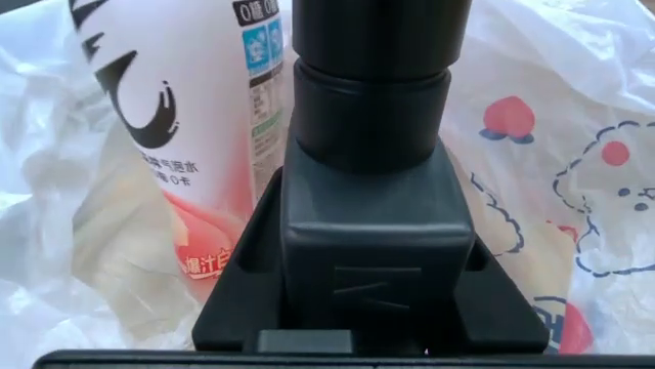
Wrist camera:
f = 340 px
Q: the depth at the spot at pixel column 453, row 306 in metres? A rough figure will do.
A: 0.07
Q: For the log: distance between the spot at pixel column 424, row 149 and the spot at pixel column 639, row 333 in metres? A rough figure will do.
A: 0.12
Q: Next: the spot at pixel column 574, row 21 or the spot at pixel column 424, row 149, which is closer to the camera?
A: spot at pixel column 424, row 149
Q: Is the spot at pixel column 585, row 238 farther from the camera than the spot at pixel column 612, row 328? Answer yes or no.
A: yes
